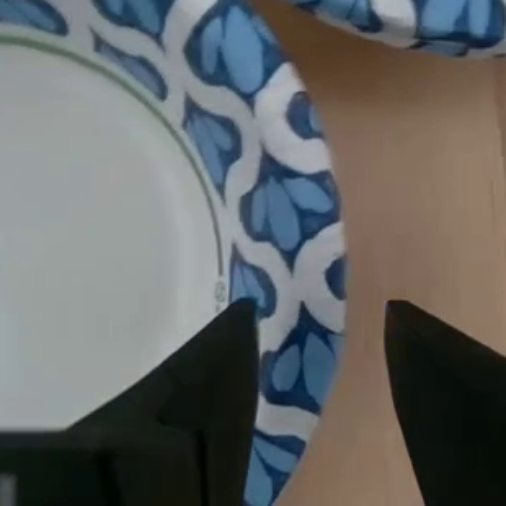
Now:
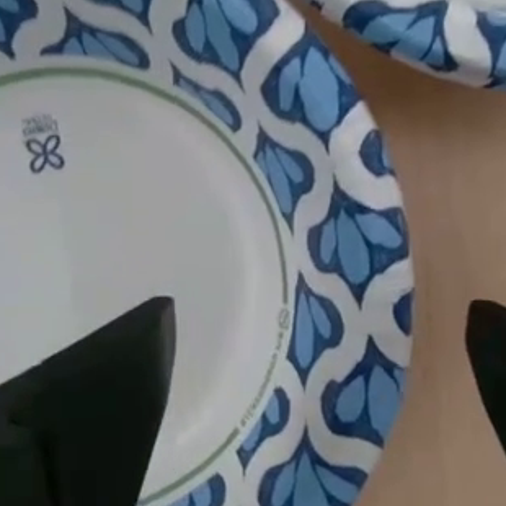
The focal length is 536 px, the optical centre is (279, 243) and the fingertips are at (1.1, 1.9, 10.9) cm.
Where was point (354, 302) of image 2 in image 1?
[286, 269]
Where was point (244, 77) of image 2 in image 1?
[165, 40]
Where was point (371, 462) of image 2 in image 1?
[308, 430]
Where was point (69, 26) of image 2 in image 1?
out of view
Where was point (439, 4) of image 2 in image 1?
out of view
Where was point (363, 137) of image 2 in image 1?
[289, 99]
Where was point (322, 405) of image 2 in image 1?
[259, 375]
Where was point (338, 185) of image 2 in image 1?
[266, 149]
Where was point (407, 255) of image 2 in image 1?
[338, 219]
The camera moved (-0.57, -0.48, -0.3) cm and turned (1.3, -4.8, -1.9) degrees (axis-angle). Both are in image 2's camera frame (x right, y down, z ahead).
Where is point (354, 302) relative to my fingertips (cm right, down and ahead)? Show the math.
Match in image 1: (286, 269)
Lens distortion: small
Corrected for the turn = (286, 269) rotated by (-1.3, 4.8, 1.9) degrees = (330, 282)
Parallax in x = 330 - 354 = -24 px
Pixels from centre = 330 - 279 = 51 px
Depth = (focal length · move right - pixels from centre · move ahead) / parallax = (536 · (-0.57) - 51 · (-0.3)) / (-24) = (-305.52 - (-15.3)) / (-24) = -290.22 / (-24) = 12.1 cm
Right of the camera = (x - centre x) · depth / focal length = (354 - 279) · 12.1 / 536 = 1.7 cm
Down from the camera = (y - centre y) · depth / focal length = (302 - 243) · 12.1 / 536 = 1.3 cm
From the fingertips = (right, down, depth) - fingertips = (1.7, 1.3, 12.1) - (1.1, 1.9, 10.9) = (0.6, -0.6, 1.2) cm
Between the fingers? maybe
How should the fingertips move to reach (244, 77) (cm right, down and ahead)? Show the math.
Match in image 1: (165, 40)
Lens distortion: small
Corrected for the turn = (165, 40) rotated by (-1.3, 4.8, 1.9) degrees = (218, 54)
Parallax in x = 218 - 244 = -26 px
Pixels from centre = 218 - 279 = -61 px
Depth = (focal length · move right - pixels from centre · move ahead) / parallax = (536 · (-0.57) - (-61) · (-0.3)) / (-26) = (-305.52 - 18.3) / (-26) = -323.82 / (-26) = 12.5 cm
Right of the camera = (x - centre x) · depth / focal length = (244 - 279) · 12.5 / 536 = -0.8 cm
Down from the camera = (y - centre y) · depth / focal length = (77 - 243) · 12.5 / 536 = -3.9 cm
From the fingertips = (right, down, depth) - fingertips = (-0.8, -3.9, 12.5) - (1.1, 1.9, 10.9) = (-1.9, -5.8, 1.6) cm
Between the fingers? no
